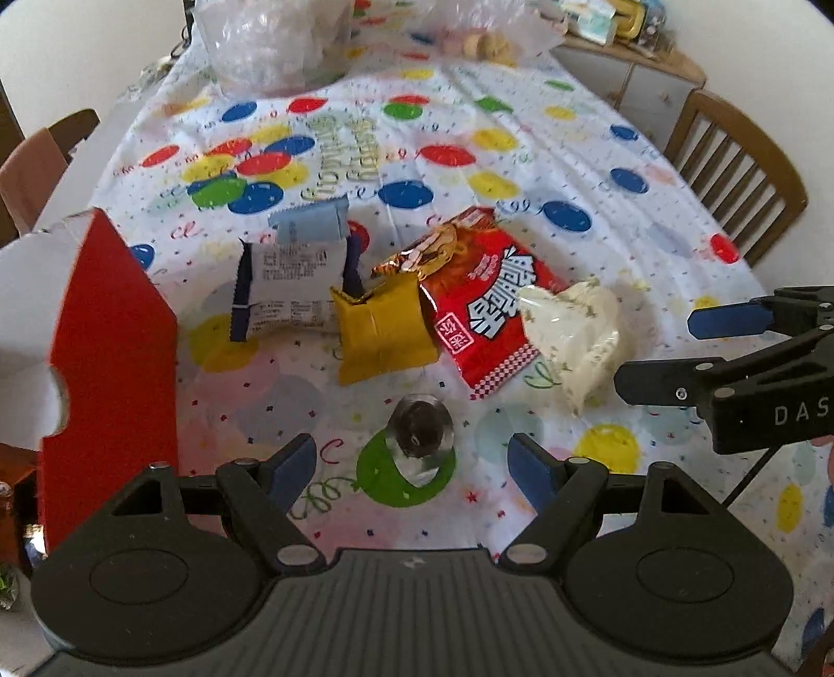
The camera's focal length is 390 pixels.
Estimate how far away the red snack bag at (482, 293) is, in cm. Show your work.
True span ≈ 10.0 cm
Edges: (432, 229), (533, 359)
Span in the image = √((533 - 432)² + (359 - 229)²) = 165 px
Distance from the camera = focal length · true span / span in the image = 390 · 10.0 / 165 = 23.6 cm
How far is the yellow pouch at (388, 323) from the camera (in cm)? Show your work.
True span ≈ 4.6 cm
Edges: (341, 335), (422, 315)
Span in the image = √((422 - 341)² + (335 - 315)²) = 83 px
Distance from the camera = focal length · true span / span in the image = 390 · 4.6 / 83 = 21.6 cm
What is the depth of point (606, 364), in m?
0.189
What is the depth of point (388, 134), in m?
0.343
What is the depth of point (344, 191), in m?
0.299
